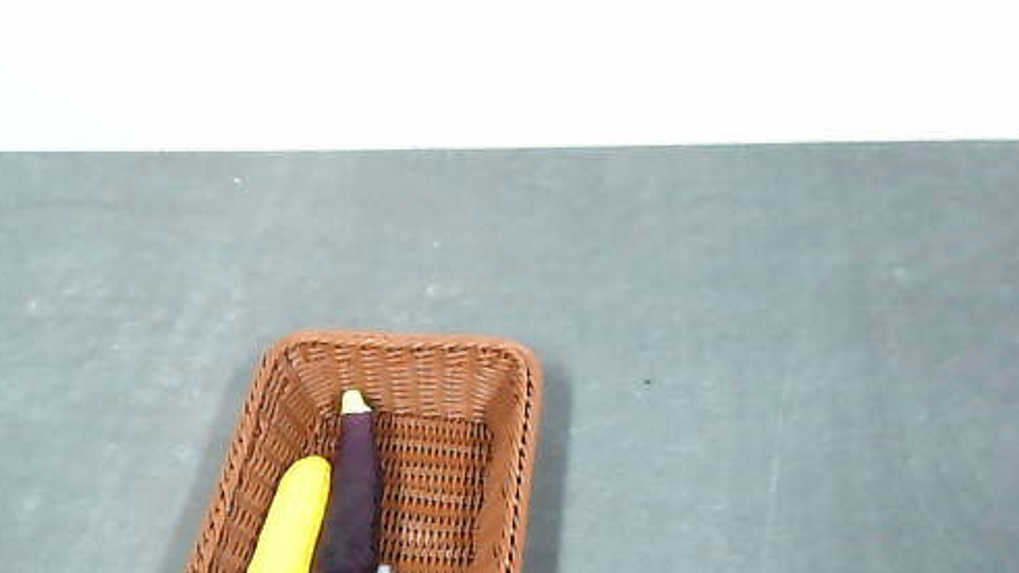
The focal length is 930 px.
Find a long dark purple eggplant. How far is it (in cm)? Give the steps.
Location: (349, 499)
Edge pixels: (331, 497), (380, 505)
Apparent span = sqrt((380 - 331)^2 + (505 - 497)^2) = 50 px
Real span ≈ 3.1 cm
Depth = focal length * real span / apparent span = 930 * 3.1 / 50 = 57.7 cm
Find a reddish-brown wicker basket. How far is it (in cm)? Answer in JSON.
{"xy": [503, 437], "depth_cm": 60.9}
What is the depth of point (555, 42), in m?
0.773
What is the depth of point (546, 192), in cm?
80.7
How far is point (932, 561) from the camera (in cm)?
56.2
